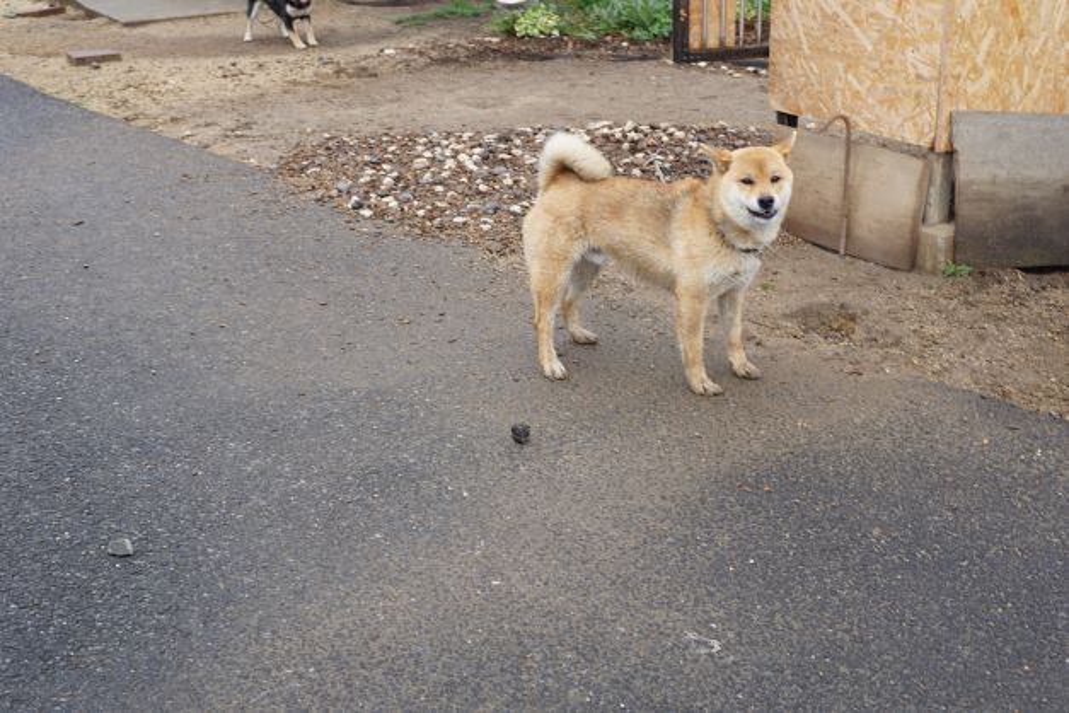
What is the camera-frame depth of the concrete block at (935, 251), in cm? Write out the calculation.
Opposite edges: (935, 223), (935, 273)
Actual size across the view ≈ 28.3 cm
Size in pixels = 273 − 223 = 50 px
Focal length ≈ 1170 px
Distance from the camera = focal length × actual size ÷ size in pixels = 1170 × 28.3 ÷ 50 = 662.2 cm
